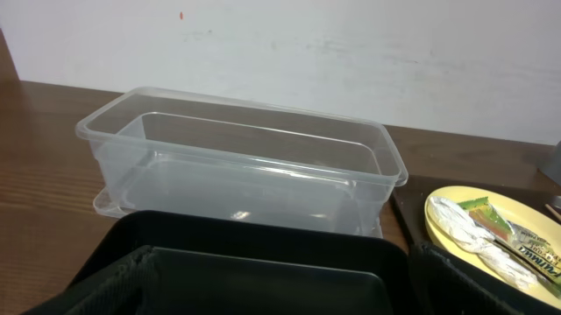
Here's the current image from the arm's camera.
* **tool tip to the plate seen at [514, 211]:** 0.424 m
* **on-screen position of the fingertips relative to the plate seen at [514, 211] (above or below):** below
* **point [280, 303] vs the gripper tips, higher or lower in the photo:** lower
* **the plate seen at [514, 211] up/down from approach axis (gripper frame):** down: 0.159 m
